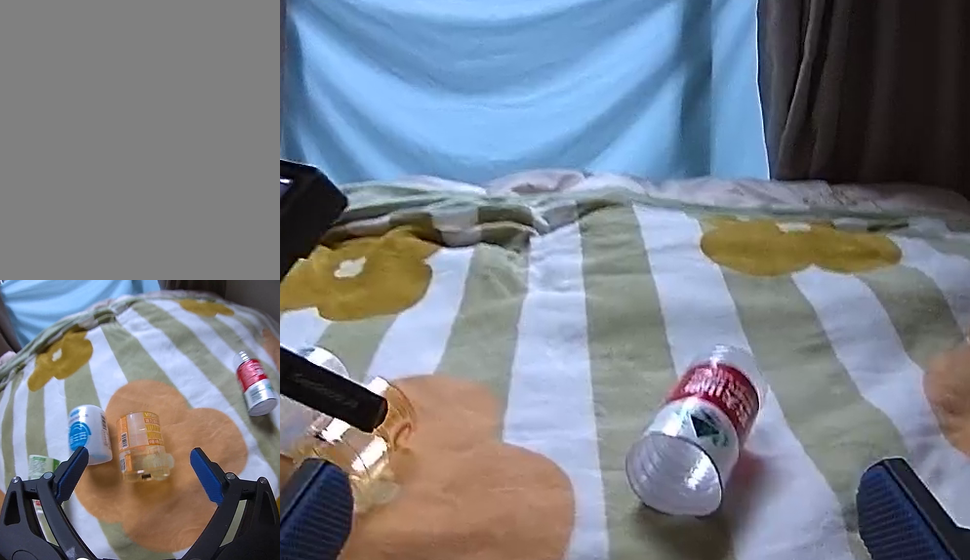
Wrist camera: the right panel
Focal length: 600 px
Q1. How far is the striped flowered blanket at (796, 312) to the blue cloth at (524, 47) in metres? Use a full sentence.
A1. The real-world distance between the striped flowered blanket at (796, 312) and the blue cloth at (524, 47) is approximately 0.866 meters.

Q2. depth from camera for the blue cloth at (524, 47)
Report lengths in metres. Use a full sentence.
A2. The range from the camera to the blue cloth at (524, 47) is 1.139 meters.

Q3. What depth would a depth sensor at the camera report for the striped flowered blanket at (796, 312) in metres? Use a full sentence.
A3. The image puts the striped flowered blanket at (796, 312) at a depth of 0.527 meters.

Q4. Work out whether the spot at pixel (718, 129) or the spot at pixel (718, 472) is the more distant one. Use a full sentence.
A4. Between the spot at pixel (718, 129) and the spot at pixel (718, 472), the one lying at greater depth is the spot at pixel (718, 129).

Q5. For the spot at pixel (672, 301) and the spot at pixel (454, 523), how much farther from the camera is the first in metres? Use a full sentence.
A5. The front-to-back separation from the spot at pixel (454, 523) back to the spot at pixel (672, 301) is 0.240 meters.

